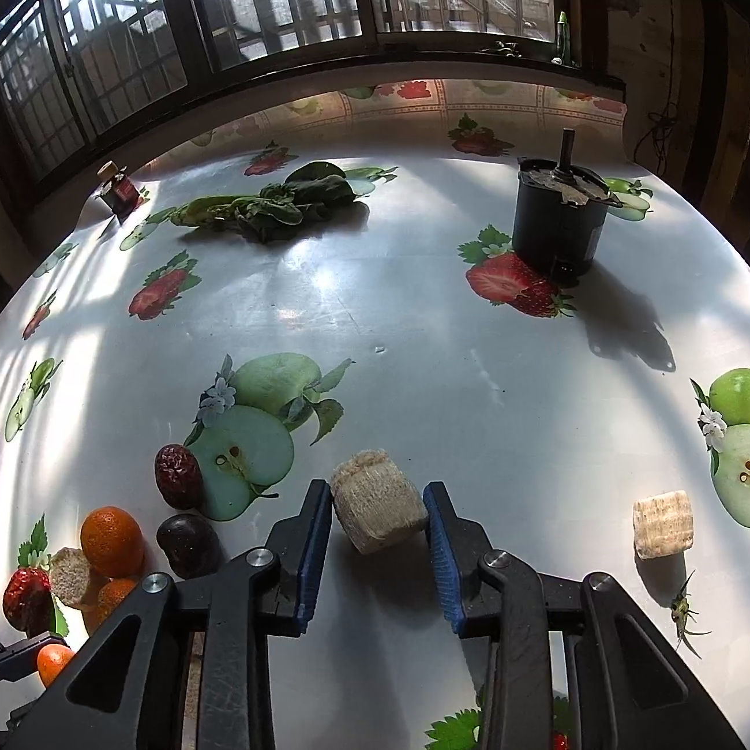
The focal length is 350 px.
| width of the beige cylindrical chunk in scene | 2.6 centimeters. |
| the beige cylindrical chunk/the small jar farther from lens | The small jar. |
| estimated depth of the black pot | 16.1 centimeters. |
